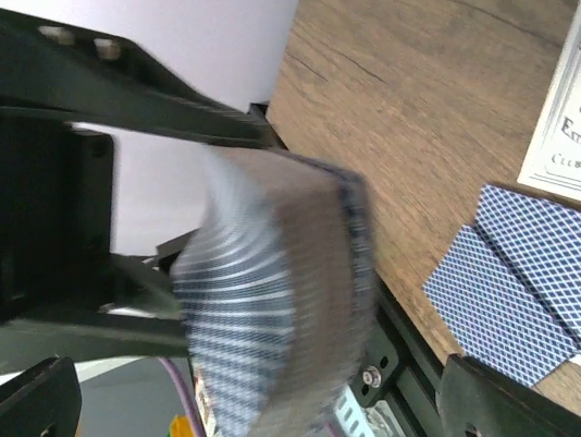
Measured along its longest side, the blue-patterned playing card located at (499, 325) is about 3.3 inches.
